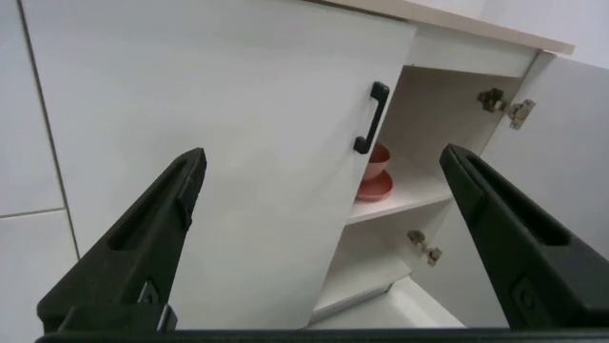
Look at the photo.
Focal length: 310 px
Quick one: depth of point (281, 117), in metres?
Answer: ~0.361 metres
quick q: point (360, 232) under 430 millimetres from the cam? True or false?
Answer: false
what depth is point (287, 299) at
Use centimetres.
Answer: ~59.9 centimetres
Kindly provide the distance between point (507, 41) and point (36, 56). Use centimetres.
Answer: ~57.9 centimetres
